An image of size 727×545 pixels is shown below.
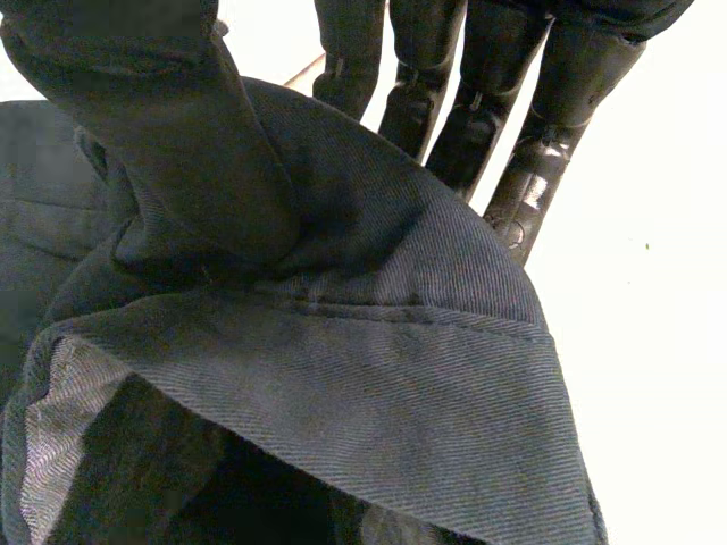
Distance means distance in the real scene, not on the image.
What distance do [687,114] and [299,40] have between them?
0.69 meters

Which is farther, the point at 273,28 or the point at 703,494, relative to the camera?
the point at 273,28

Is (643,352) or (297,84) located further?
(297,84)

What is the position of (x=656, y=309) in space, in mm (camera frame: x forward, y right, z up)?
(603, 403, -55)

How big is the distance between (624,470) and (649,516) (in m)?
0.06

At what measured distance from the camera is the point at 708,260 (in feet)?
1.91

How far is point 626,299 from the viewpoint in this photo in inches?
24.41

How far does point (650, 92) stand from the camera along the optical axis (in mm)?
644

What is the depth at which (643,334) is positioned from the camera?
0.60 m

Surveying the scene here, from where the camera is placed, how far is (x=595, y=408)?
617 mm

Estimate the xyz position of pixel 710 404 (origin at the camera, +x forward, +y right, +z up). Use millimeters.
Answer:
(560, 443, -172)

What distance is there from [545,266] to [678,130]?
258 mm

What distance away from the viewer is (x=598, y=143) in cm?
66.7

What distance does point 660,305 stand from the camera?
600 mm

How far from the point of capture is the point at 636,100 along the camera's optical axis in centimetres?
65.1

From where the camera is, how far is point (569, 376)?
2.092 feet

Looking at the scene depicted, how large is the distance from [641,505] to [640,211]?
394mm

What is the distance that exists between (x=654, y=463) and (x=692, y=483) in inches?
1.64

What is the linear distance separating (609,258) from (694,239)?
104mm

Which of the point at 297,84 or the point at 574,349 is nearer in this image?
the point at 574,349

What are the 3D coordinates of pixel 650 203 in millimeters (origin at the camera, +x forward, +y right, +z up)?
(624, 409, 92)
